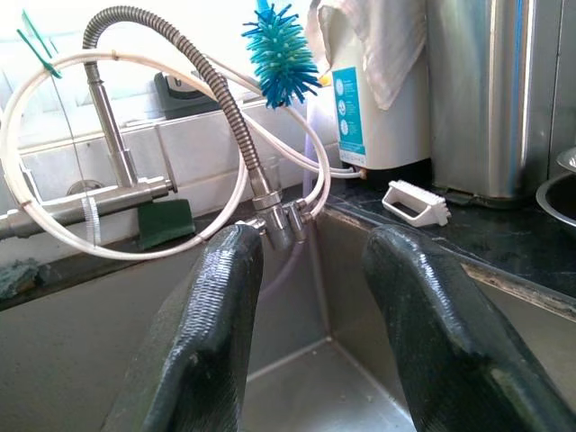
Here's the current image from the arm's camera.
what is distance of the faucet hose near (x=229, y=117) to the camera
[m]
about 0.305 m
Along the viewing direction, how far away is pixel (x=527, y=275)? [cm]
about 23.8 cm
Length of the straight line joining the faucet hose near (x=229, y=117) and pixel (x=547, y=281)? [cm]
about 26.5 cm
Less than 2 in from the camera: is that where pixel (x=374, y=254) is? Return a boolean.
false
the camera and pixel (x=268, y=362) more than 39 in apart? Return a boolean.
false
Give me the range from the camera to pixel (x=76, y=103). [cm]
about 37.8 cm
